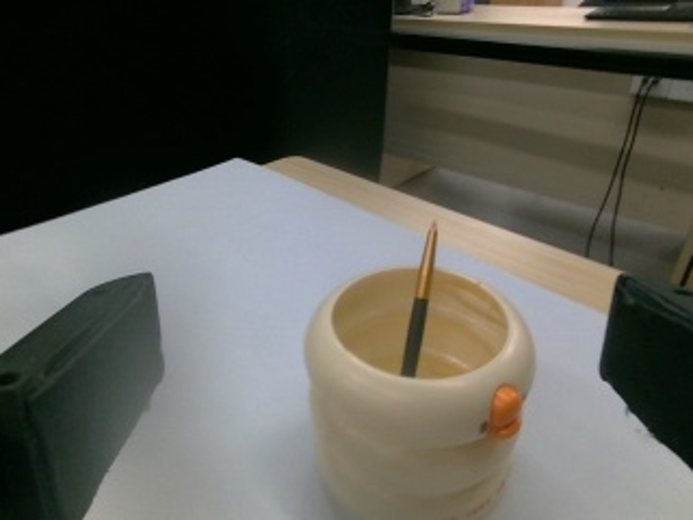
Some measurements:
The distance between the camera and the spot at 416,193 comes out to 207.9 centimetres.
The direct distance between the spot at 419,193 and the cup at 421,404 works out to 195.5 centimetres.
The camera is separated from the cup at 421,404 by 17.8 centimetres.
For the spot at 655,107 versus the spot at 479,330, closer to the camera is the spot at 479,330.
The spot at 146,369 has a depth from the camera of 8.3 centimetres.
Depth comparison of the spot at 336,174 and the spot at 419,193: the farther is the spot at 419,193.
